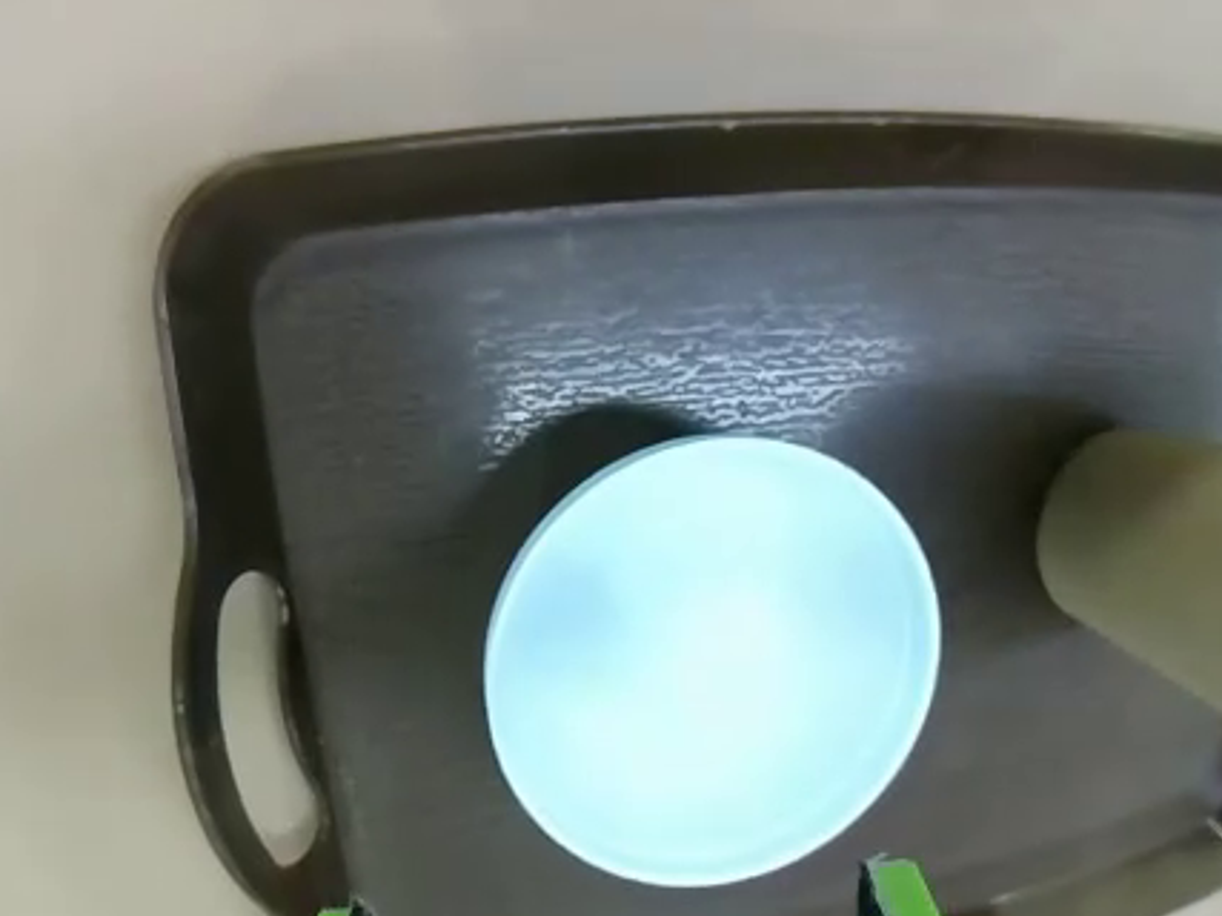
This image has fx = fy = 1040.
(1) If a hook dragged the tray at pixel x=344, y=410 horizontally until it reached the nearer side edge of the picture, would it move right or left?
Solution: left
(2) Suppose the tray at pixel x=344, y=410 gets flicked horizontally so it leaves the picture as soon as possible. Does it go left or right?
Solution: left
